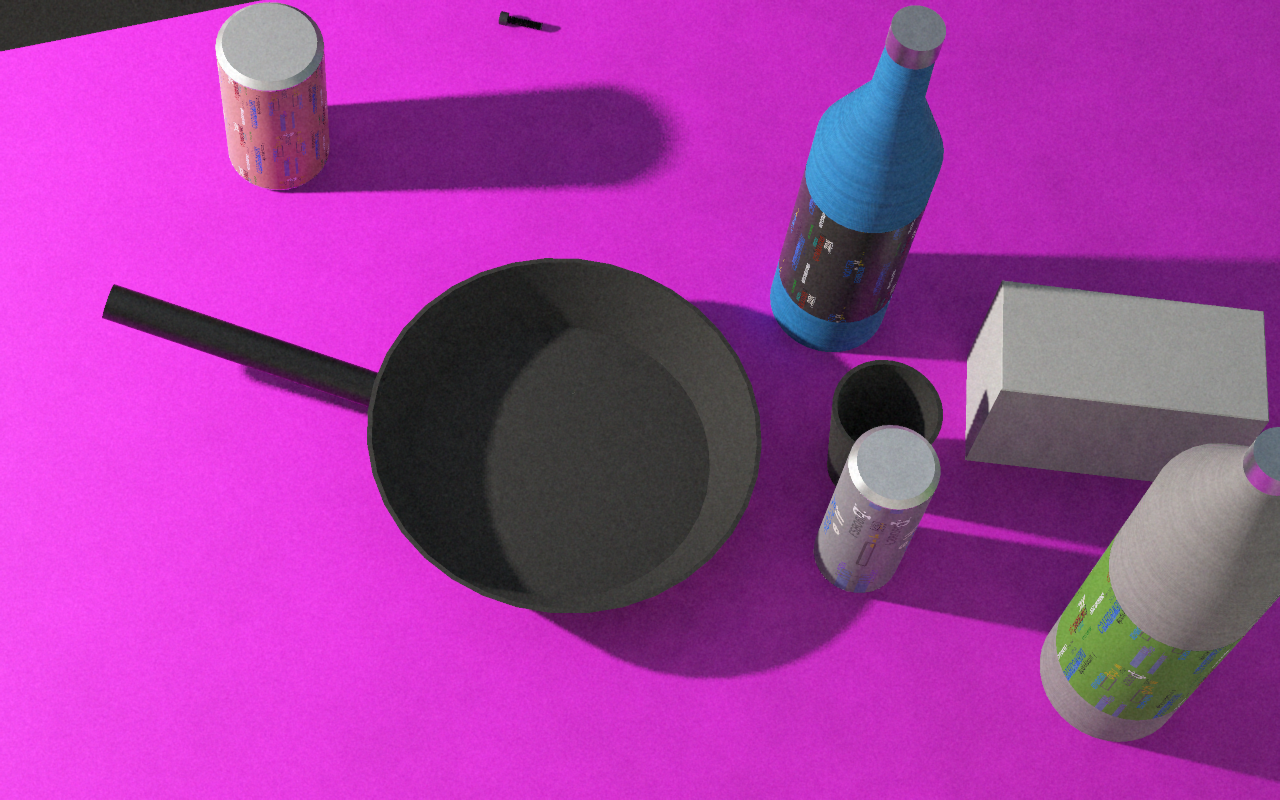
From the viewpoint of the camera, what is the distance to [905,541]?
1.35m

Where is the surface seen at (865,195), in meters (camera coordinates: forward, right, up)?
(1.320, 0.130, 0.117)

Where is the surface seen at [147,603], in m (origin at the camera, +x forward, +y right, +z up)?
(1.367, -0.293, -0.121)

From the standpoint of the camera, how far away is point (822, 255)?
1.39 metres

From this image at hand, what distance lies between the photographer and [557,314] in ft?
4.81

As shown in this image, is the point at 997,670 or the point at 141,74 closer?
the point at 997,670

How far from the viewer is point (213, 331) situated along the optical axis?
4.533 feet

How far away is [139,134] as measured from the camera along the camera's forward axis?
1.51 meters

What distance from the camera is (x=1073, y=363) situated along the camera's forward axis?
1.38 meters

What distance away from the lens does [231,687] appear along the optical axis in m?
1.35

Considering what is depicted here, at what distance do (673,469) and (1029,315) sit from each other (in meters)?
0.24

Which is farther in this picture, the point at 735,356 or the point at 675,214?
the point at 675,214

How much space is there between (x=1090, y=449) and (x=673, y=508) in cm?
26.3

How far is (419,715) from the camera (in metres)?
1.35

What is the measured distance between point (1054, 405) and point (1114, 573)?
0.16 meters

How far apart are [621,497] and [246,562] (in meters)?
0.23
